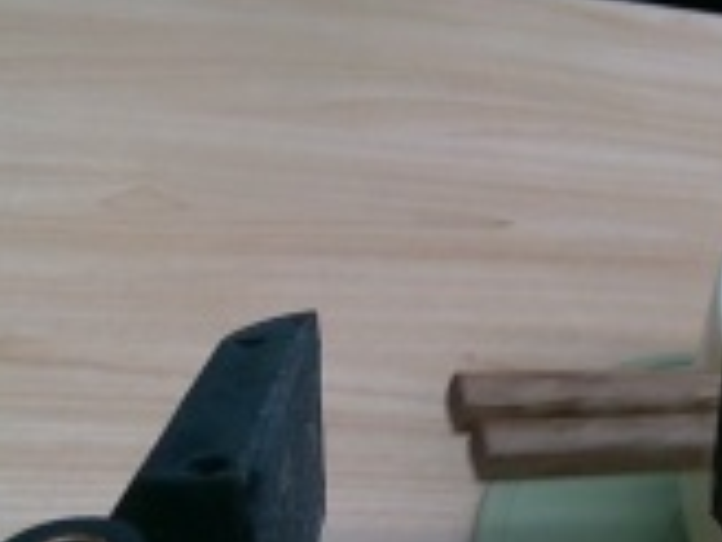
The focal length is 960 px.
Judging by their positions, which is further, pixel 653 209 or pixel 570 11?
pixel 570 11

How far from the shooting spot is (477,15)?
38.9 centimetres

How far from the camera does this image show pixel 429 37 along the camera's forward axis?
365 mm

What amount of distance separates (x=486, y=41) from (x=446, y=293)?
0.156 m

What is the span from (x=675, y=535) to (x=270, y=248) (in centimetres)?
12.3

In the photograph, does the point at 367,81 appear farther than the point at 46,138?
Yes

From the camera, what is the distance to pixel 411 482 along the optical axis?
19.8cm

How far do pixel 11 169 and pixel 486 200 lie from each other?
0.433 feet

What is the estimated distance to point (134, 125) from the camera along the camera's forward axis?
286mm

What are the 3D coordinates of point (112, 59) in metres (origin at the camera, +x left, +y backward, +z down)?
(0.078, -0.313, -0.066)

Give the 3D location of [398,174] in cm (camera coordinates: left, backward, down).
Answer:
(-1.2, -28.9, -2.9)

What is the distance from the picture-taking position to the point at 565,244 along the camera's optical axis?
275mm

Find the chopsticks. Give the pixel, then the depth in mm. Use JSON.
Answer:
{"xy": [596, 416], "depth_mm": 108}

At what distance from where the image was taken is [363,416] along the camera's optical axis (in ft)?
0.693

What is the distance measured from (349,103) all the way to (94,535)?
258 mm

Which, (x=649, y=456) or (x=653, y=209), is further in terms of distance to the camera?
(x=653, y=209)

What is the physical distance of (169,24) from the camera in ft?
1.104

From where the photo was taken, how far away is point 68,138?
27.5 centimetres
